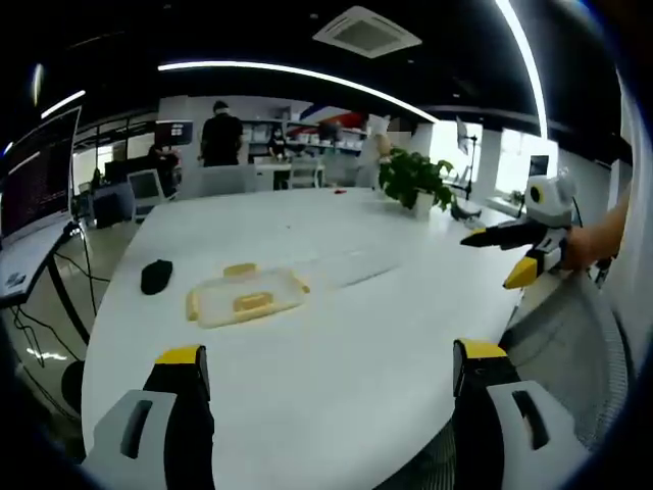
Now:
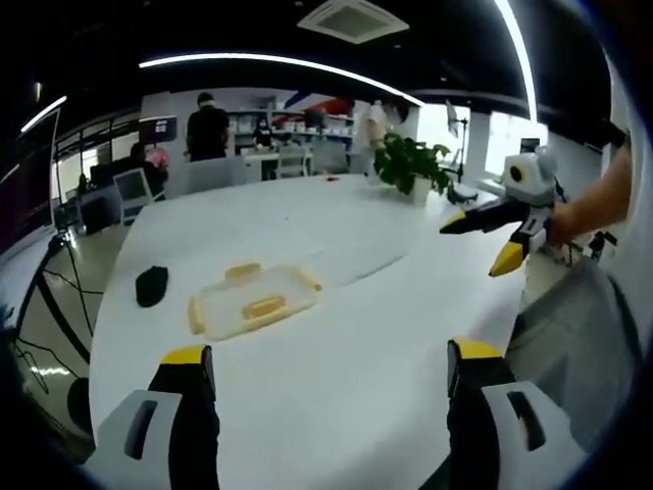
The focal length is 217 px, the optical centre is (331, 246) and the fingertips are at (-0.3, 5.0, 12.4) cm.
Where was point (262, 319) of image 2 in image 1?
[252, 312]
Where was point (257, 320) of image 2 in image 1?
[247, 312]
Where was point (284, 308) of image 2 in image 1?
[272, 305]
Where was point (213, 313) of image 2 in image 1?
[208, 303]
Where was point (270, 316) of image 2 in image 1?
[259, 311]
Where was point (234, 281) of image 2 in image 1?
[230, 278]
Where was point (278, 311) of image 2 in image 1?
[266, 307]
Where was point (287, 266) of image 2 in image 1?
[283, 269]
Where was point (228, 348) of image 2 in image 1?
[219, 336]
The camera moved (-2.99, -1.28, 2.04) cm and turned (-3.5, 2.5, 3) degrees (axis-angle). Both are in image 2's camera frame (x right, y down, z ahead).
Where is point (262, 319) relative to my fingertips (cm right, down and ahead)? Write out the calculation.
In image 1: (252, 312)
Lens distortion: too large to triangulate
Depth by eye ~ 25.8 cm
Right of the camera ~ -8.8 cm
Down from the camera ~ 9.4 cm
From the fingertips = (right, down, depth) - fingertips = (-8.8, 9.4, 25.8) - (-0.3, 5.0, 12.4) = (-8.5, 4.4, 13.4) cm
If I closed now, would that point be between the fingertips? no
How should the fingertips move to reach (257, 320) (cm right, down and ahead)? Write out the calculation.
In image 1: (247, 312)
Lens distortion: too large to triangulate
Depth by eye ~ 25.4 cm
Right of the camera ~ -9.4 cm
Down from the camera ~ 9.4 cm
From the fingertips = (right, down, depth) - fingertips = (-9.4, 9.4, 25.4) - (-0.3, 5.0, 12.4) = (-9.1, 4.4, 13.0) cm
If I closed now, would that point be between the fingertips? no
